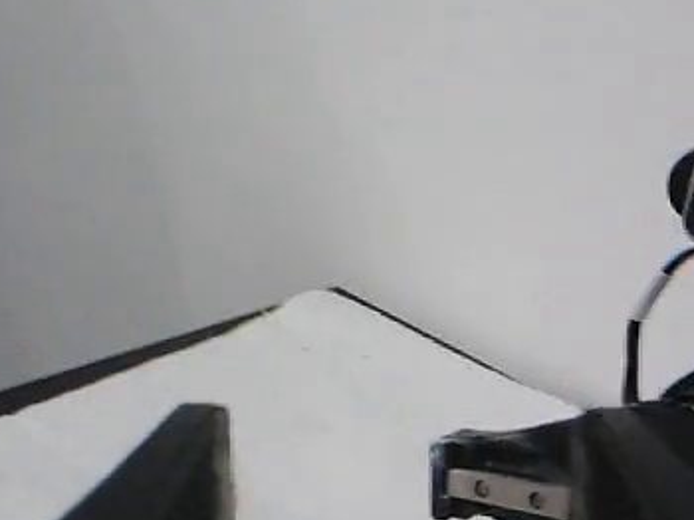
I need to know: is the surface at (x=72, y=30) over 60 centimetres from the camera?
yes
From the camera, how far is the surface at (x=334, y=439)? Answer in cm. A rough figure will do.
about 69 centimetres
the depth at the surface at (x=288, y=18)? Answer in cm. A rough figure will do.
about 91 centimetres
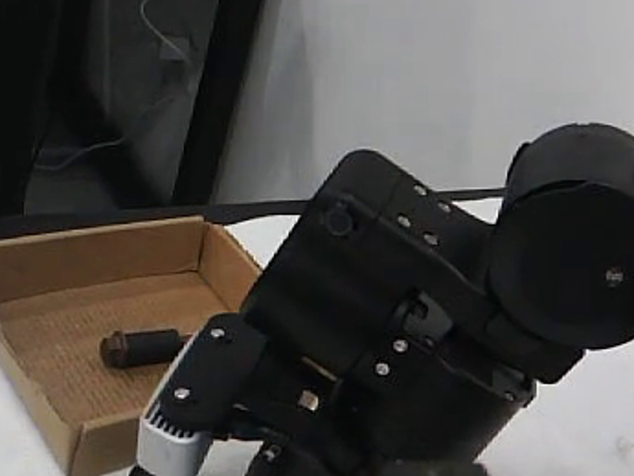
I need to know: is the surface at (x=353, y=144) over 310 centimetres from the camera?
no
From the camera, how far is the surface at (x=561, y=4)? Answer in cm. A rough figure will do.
about 101 centimetres
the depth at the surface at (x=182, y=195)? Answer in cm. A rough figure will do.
about 184 centimetres
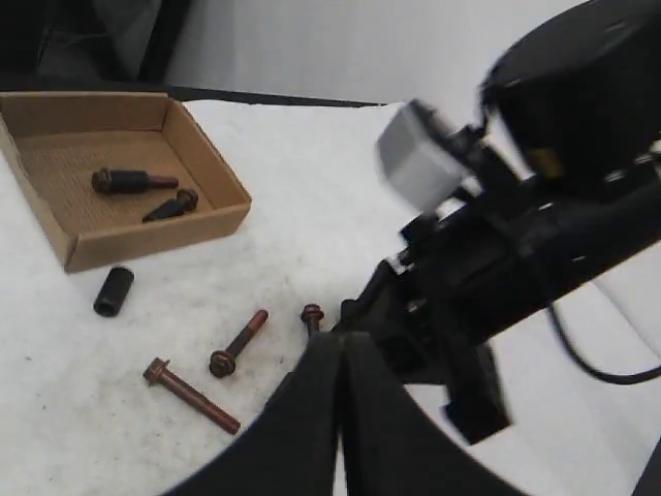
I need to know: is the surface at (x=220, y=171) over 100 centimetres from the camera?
no
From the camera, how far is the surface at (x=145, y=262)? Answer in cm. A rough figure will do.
about 41 centimetres
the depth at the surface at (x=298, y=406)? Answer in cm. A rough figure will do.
about 8 centimetres
